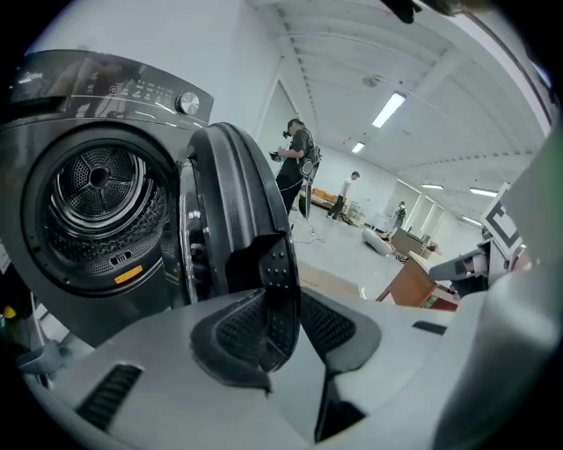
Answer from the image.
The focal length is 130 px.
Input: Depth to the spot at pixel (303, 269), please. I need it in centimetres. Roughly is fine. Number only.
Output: 128
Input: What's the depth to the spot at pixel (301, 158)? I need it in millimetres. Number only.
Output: 1313
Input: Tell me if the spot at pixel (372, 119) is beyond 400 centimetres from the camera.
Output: no
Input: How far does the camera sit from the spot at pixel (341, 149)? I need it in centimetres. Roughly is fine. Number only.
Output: 483
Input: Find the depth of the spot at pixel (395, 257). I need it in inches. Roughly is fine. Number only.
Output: 118
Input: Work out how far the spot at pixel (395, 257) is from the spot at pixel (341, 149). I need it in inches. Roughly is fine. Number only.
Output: 178
